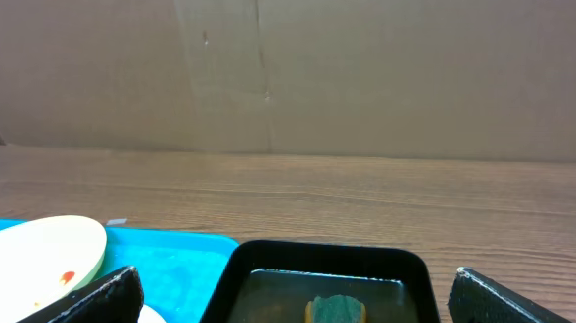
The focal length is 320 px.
> Pixel (444, 248) — depth in cm?
~36.8 cm
> does pixel (351, 43) sit further than 90 cm away from the lens
Reply YES or NO.
NO
> distance from camera to pixel (540, 56) in cm?
~48.3 cm
> Judging from the image, how far is pixel (185, 41) from pixel (250, 96) in cm?
~15.2 cm
> What's the depth of pixel (185, 41) in this frame in cm?
~58.8 cm
> Now determine: pixel (221, 223) or pixel (250, 96), which is farther from the camera?
Pixel (250, 96)
